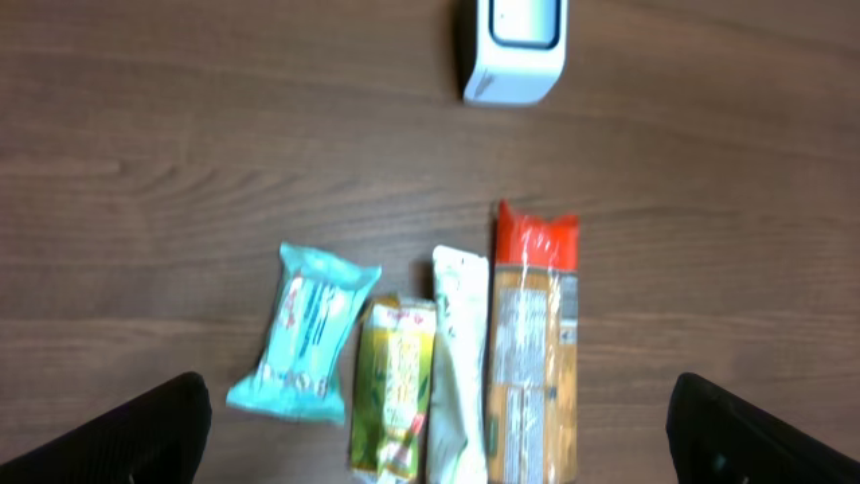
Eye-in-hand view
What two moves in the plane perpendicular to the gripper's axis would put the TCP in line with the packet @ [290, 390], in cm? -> Move the gripper 10.4 cm left and 16.8 cm down.
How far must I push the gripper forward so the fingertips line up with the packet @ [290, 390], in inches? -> 6.7 in.
